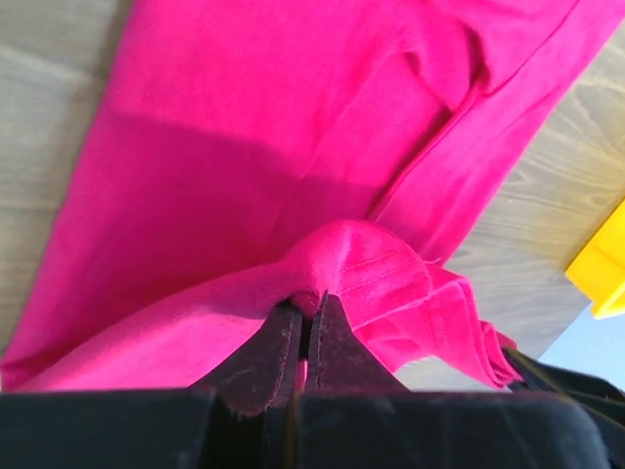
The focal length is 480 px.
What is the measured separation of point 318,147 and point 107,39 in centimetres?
10.0

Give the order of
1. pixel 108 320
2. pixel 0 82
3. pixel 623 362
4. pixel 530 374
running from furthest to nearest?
pixel 623 362, pixel 530 374, pixel 108 320, pixel 0 82

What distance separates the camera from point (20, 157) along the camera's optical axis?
0.557ft

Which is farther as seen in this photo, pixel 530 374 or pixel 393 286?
pixel 530 374

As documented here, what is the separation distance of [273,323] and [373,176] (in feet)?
0.539

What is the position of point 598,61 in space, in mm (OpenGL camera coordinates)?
(193, 117, -314)

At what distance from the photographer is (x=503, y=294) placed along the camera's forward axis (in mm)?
490

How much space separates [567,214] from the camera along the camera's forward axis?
0.447m

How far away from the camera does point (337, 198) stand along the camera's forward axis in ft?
0.843

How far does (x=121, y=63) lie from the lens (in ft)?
0.536

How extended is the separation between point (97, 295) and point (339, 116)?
137mm

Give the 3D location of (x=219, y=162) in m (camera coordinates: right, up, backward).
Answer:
(-0.040, 0.031, -0.205)

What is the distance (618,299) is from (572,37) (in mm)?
419

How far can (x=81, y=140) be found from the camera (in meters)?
0.177

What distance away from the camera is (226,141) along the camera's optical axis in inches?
7.91

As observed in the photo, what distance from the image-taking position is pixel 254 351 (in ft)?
0.312

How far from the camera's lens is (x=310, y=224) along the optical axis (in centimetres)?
25.8

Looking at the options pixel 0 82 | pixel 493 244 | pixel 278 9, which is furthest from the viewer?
pixel 493 244

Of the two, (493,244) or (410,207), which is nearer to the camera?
(410,207)

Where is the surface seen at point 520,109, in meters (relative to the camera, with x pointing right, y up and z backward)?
(0.127, 0.076, -0.288)

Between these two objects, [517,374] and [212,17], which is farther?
[517,374]

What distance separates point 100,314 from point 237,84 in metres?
0.123

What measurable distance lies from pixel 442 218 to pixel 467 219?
28 millimetres
